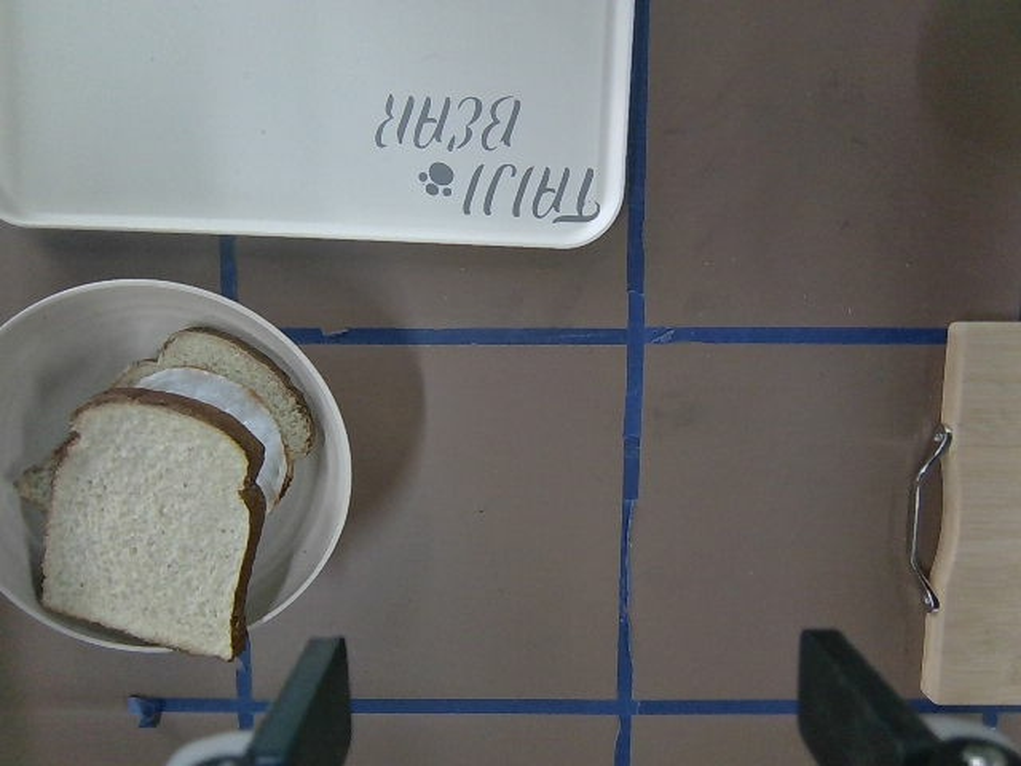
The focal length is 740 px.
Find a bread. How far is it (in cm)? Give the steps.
Position in the image: (157, 503)
Edge pixels: (136, 636), (174, 395)
Span in the image = √((174 − 136)² + (636 − 395)²) = 244 px
Physical span ≈ 12.3 cm
Depth = focal length × physical span ÷ span in the image = 740 × 12.3 ÷ 244 = 37.3 cm
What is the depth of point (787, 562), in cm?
46.3
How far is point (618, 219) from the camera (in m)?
0.439
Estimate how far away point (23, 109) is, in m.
0.432
